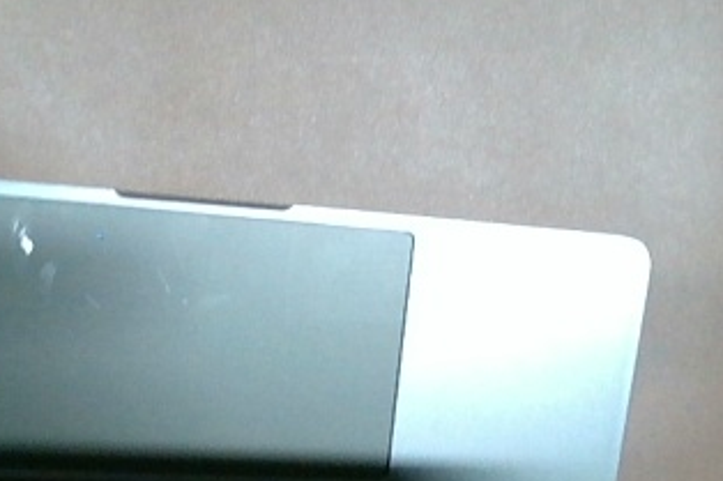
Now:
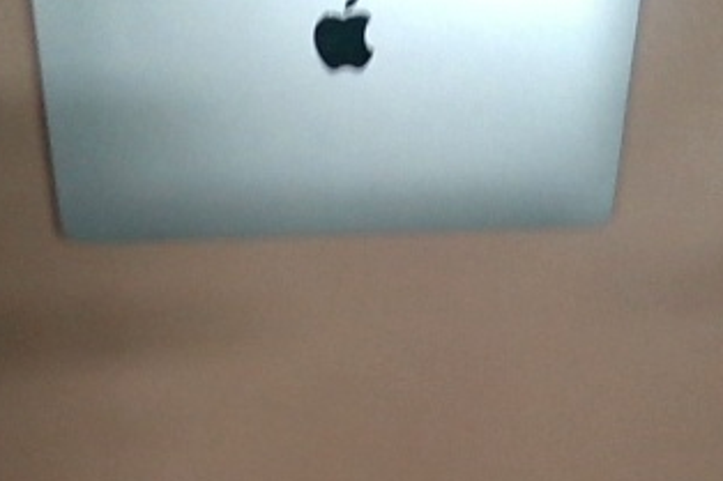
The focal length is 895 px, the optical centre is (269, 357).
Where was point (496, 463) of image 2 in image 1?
out of view
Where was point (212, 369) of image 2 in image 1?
out of view
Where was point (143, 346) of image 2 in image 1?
out of view
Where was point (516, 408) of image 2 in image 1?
out of view
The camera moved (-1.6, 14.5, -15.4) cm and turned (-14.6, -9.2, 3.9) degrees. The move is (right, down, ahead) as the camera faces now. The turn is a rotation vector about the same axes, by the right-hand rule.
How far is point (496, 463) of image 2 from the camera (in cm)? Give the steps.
Same point in image 1: out of view, so can't triangulate
Depth by eye ≈ 56.1 cm
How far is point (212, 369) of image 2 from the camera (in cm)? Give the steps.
Same point in image 1: out of view, so can't triangulate
Depth by eye ≈ 52.6 cm
